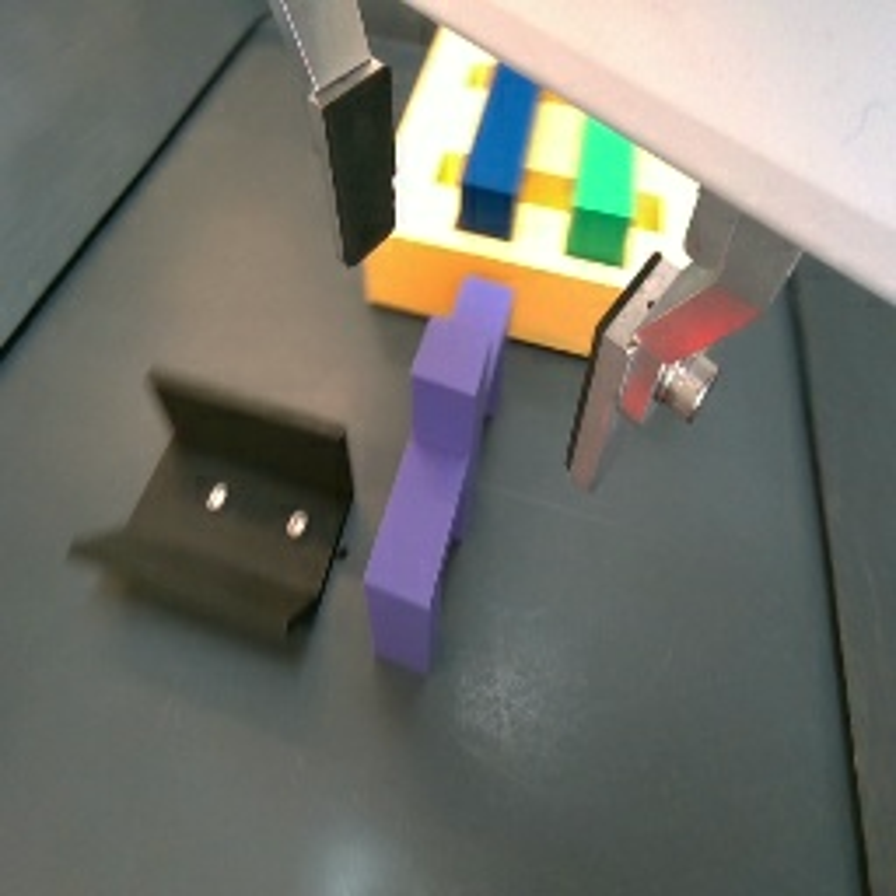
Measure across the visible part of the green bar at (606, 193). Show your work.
Real size ≈ 3.4 cm
Opposite edges: (578, 189), (634, 197)
Apparent size = √((634 − 578)² + (197 − 189)²) = 57 px
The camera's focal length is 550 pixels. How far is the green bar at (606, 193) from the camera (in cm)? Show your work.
Depth = focal length × real size / apparent size = 550 × 3.4 / 57 = 32.8 cm
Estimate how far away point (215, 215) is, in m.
0.448
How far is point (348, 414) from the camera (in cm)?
35.8
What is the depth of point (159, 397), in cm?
31.2
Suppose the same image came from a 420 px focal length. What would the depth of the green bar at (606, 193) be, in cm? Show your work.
Depth = focal length × real size / apparent size = 420 × 3.4 / 57 = 25.1 cm
